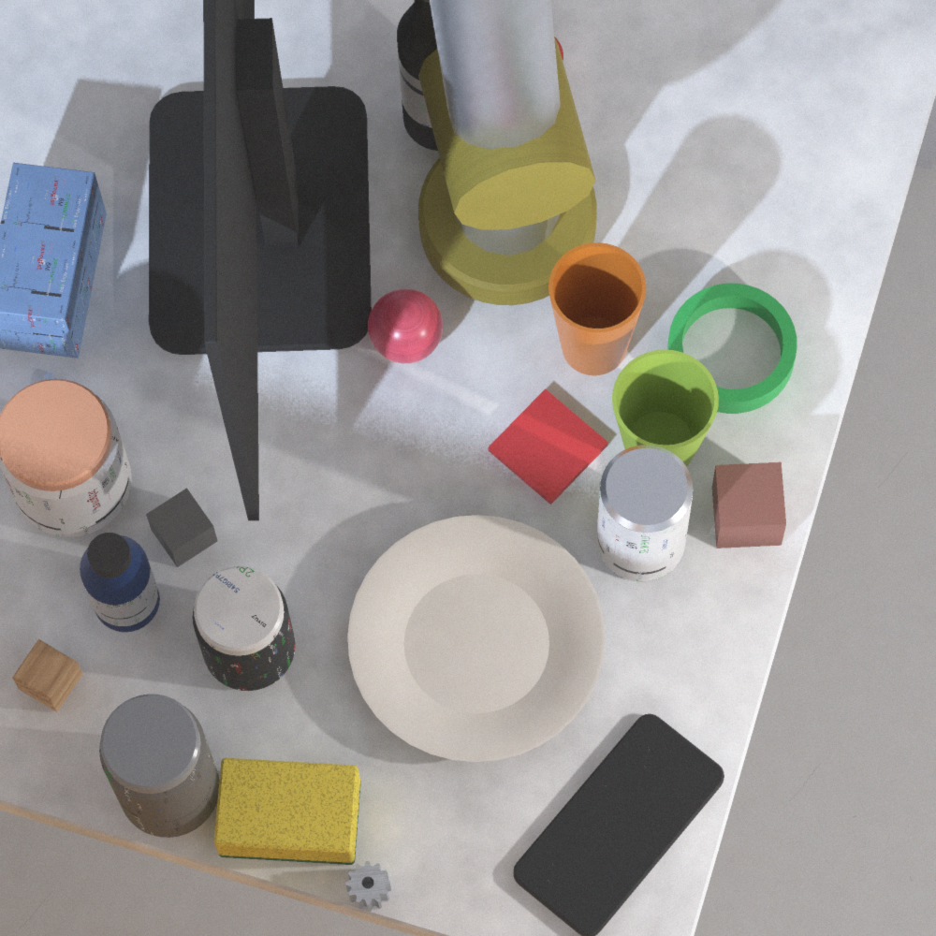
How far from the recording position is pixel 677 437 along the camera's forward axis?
2.431 meters

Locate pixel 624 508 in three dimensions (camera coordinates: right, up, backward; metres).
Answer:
(0.111, -0.029, -2.288)

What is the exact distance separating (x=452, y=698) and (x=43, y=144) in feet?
1.817

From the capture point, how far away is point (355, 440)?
8.002 feet

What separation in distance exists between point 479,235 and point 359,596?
0.289 m

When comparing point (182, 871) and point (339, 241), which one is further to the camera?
point (182, 871)

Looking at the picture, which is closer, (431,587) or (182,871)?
(431,587)

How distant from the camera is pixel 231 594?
229.3 centimetres

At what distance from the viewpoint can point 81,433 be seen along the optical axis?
2325mm

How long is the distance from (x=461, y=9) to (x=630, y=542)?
17.11 inches

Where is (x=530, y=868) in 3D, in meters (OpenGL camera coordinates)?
(0.045, -0.287, -2.317)

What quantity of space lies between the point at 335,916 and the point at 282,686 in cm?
90.2

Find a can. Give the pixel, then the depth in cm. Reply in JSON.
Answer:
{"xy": [643, 512], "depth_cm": 228.7}

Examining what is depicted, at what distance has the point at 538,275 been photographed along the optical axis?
244.4 centimetres

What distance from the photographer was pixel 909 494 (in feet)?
11.059

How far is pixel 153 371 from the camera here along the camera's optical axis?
246.1 cm

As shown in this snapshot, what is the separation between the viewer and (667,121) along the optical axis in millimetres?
2525
